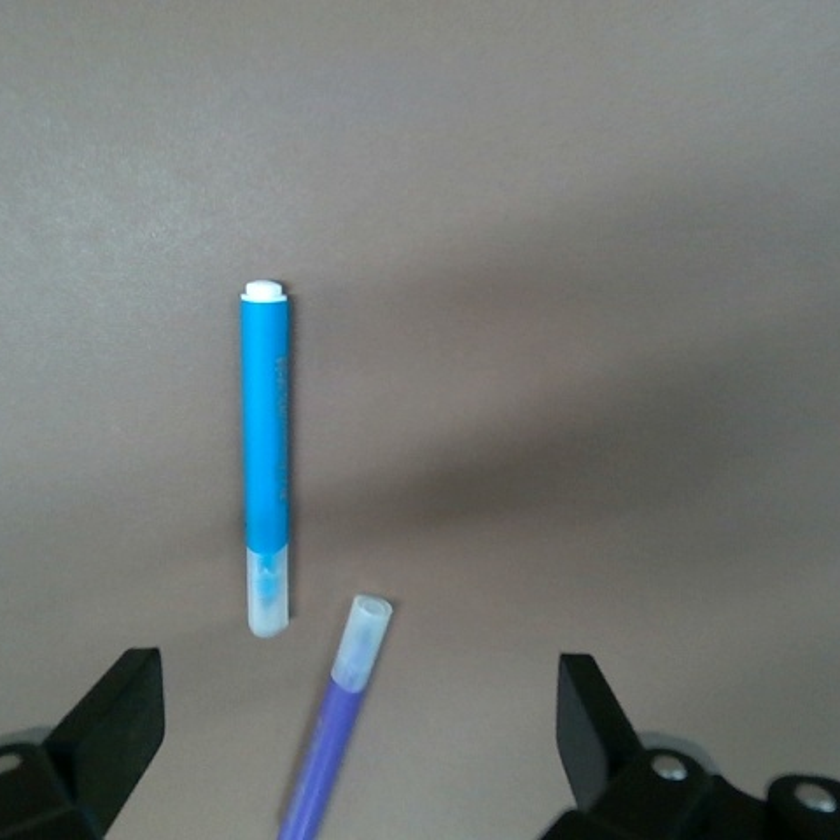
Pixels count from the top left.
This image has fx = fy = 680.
Question: How far in the gripper's pointing direction does the blue marker @ x=263, y=457 lie beyond the fingertips in m?
Answer: 0.084

Question: Check whether the end effector's approach axis comes within 0.03 m of the blue marker @ x=263, y=457. Answer yes or no.
Answer: no

Question: How far left or right of the fingertips is the purple pen @ x=333, y=720 in m? Count right as positive.
Answer: -0.020

